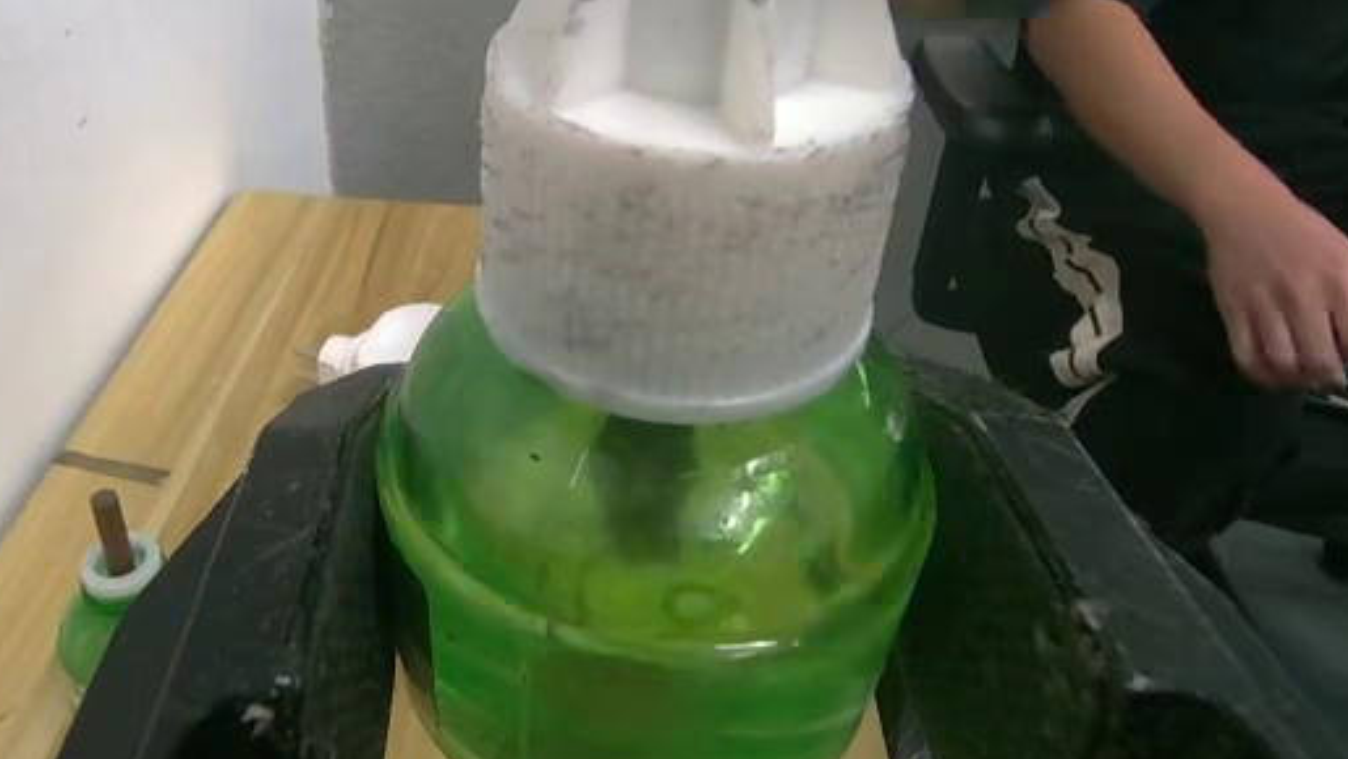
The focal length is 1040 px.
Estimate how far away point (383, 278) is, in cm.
50.7
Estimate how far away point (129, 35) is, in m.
0.43
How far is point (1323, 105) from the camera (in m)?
0.84
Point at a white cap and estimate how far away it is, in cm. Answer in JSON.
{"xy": [694, 103], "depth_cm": 5.7}
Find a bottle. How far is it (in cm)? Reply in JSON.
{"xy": [655, 480], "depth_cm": 6.3}
